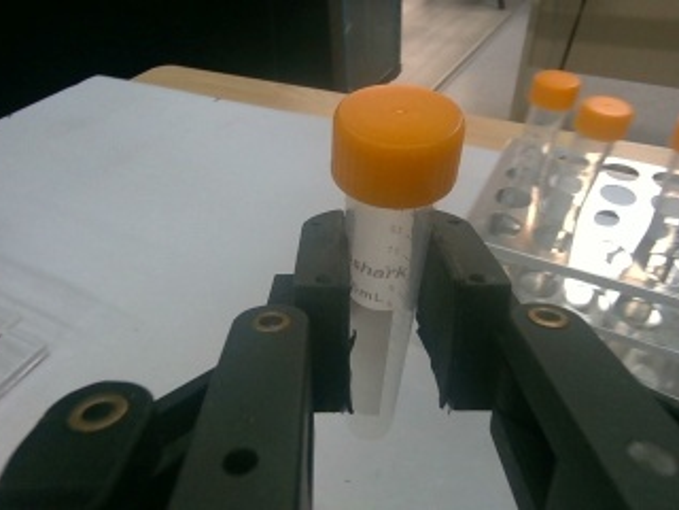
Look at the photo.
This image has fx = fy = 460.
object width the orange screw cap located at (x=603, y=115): 0.020 metres
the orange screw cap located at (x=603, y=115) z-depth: 0.182 metres
